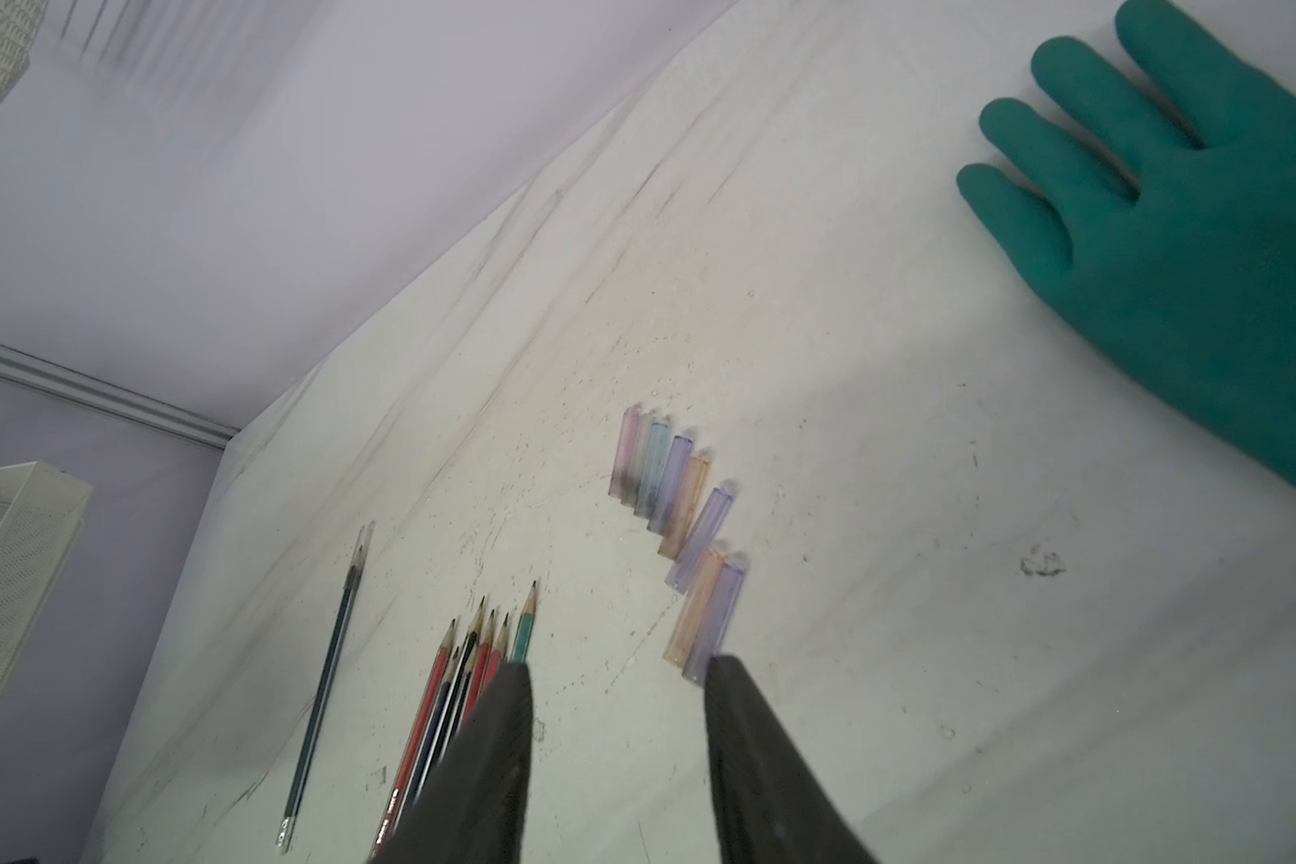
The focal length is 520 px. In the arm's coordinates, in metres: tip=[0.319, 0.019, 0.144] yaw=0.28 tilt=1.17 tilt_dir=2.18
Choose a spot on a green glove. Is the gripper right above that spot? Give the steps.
Green glove: pixel (1192, 256)
Spot straight below the gripper: (841, 725)
Gap right in the image ≈ 0.139 m
Gap up in the image ≈ 0.109 m
Image right, in the arm's axes = (cos(yaw), sin(yaw)) = (cos(0.28), sin(0.28)) = (0.961, 0.276)
Image up, in the arm's axes = (-sin(yaw), cos(yaw)) = (-0.276, 0.961)
Move = gap right × image right + gap up × image up = 0.139 × (0.961, 0.276) + 0.109 × (-0.276, 0.961) = (0.103, 0.143) m
New position = tip + move = (0.319, 0.019) + (0.103, 0.143) = (0.422, 0.162) m
Distance to move = √(0.103² + 0.143²) = 0.176 m
Lined up (within 0.02 m)? 0.176 ≥ 0.02, so no
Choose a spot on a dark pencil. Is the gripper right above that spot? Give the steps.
Dark pencil: pixel (361, 545)
Spot straight below the gripper: (841, 725)
Gap right in the image ≈ -0.361 m
Gap up in the image ≈ 0.131 m
Image right, in the arm's axes = (cos(yaw), sin(yaw)) = (cos(0.28), sin(0.28)) = (0.961, 0.276)
Image up, in the arm's axes = (-sin(yaw), cos(yaw)) = (-0.276, 0.961)
Move = gap right × image right + gap up × image up = -0.361 × (0.961, 0.276) + 0.131 × (-0.276, 0.961) = (-0.383, 0.026) m
New position = tip + move = (0.319, 0.019) + (-0.383, 0.026) = (-0.064, 0.045) m
Distance to move = √((-0.383)² + 0.026²) = 0.384 m
Lined up (within 0.02 m)? 0.384 ≥ 0.02, so no
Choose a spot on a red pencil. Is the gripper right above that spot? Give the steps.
Red pencil: pixel (444, 654)
Spot straight below the gripper: (841, 725)
Gap right in the image ≈ -0.224 m
Gap up in the image ≈ 0.040 m
Image right, in the arm's axes = (cos(yaw), sin(yaw)) = (cos(0.28), sin(0.28)) = (0.961, 0.276)
Image up, in the arm's axes = (-sin(yaw), cos(yaw)) = (-0.276, 0.961)
Move = gap right × image right + gap up × image up = -0.224 × (0.961, 0.276) + 0.040 × (-0.276, 0.961) = (-0.226, -0.023) m
New position = tip + move = (0.319, 0.019) + (-0.226, -0.023) = (0.093, -0.004) m
Distance to move = √((-0.226)² + (-0.023)²) = 0.227 m
Lined up (within 0.02 m)? 0.227 ≥ 0.02, so no
